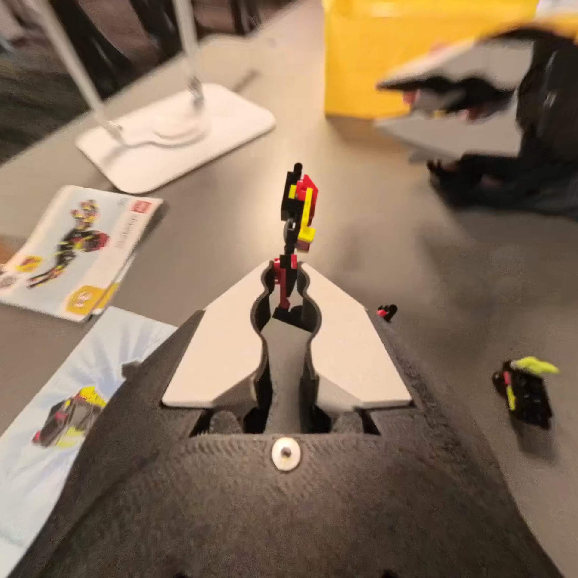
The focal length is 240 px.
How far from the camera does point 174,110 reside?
345 mm

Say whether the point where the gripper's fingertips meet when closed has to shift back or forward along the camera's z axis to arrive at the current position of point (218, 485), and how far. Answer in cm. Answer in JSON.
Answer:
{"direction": "back", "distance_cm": 10.6}

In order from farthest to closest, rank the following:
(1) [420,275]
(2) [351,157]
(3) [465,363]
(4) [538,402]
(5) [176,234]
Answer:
(2) [351,157]
(5) [176,234]
(1) [420,275]
(3) [465,363]
(4) [538,402]

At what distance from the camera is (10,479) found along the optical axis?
14.0 cm

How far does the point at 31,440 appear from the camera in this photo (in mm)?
150

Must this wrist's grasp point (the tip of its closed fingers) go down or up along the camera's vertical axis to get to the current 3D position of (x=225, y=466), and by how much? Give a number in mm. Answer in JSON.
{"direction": "down", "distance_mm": 50}

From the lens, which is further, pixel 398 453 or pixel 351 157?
pixel 351 157

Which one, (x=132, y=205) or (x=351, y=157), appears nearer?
(x=132, y=205)

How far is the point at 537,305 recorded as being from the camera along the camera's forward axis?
197 mm

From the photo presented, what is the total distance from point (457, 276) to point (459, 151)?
3.92 inches

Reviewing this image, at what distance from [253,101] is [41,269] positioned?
0.35 meters

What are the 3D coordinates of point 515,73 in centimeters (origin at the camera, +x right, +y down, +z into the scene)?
(15.0, -14.3, 16.1)

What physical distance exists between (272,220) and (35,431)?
0.771 ft

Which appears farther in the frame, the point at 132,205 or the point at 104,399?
the point at 132,205

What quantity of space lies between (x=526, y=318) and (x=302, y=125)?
0.33 meters

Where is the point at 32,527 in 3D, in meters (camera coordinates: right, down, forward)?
(-0.138, 0.128, 0.130)

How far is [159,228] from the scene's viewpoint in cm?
24.4

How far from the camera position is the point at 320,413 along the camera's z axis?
6.32 inches

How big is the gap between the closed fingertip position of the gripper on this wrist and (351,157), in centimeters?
21.9

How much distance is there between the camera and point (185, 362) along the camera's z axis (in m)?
0.07

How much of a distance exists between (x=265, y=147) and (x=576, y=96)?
0.889 feet

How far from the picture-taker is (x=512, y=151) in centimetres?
16.8

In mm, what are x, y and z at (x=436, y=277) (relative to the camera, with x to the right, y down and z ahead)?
(129, -10, 212)

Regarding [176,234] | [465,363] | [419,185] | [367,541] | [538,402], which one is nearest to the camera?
[367,541]

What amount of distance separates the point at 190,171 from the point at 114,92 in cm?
242.8

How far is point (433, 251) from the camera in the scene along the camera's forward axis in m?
0.23

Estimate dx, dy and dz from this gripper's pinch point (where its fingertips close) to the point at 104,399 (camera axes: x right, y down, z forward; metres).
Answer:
(-0.125, 0.089, 0.012)
